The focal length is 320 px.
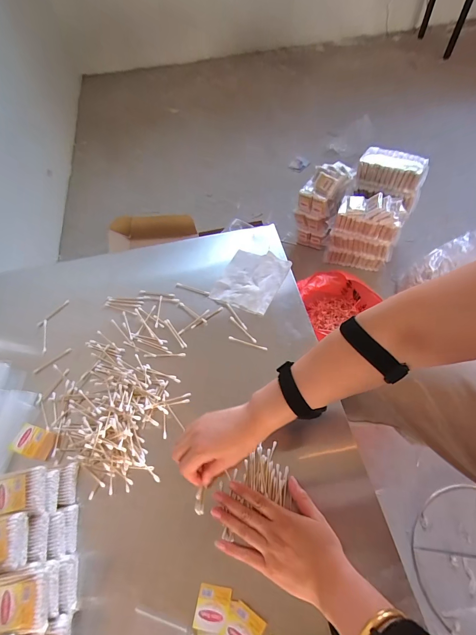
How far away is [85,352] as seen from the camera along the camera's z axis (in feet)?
1.99

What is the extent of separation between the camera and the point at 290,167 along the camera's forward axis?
5.022ft

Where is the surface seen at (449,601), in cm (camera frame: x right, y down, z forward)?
(48.0, 64.5, 65.0)

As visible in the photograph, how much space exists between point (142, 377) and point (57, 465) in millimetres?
171

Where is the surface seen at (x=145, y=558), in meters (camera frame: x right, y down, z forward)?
(-0.120, 0.313, 0.387)

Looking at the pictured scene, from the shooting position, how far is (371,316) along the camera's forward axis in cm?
32.8

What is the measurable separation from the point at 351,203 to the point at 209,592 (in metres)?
1.03

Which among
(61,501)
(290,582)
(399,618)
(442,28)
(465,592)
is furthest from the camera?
(442,28)

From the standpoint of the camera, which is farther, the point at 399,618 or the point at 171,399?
the point at 171,399

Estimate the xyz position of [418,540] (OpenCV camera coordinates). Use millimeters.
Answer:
(445, 549, 721)

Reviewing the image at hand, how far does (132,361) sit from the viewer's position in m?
0.55

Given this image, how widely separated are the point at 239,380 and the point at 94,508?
274 mm

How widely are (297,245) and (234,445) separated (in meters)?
1.02

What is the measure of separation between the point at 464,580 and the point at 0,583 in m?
0.91

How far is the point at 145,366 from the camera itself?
1.754 ft

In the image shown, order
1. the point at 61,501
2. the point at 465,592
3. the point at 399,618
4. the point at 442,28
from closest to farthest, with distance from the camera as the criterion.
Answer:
the point at 399,618 < the point at 61,501 < the point at 465,592 < the point at 442,28

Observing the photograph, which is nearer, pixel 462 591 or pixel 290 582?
pixel 290 582

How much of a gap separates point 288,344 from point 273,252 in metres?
0.21

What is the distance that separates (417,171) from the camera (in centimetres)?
97.0

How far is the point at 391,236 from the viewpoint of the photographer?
1012 mm

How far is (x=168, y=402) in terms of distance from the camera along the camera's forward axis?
494 millimetres

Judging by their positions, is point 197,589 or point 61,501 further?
point 61,501

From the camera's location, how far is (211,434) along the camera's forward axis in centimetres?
38.9
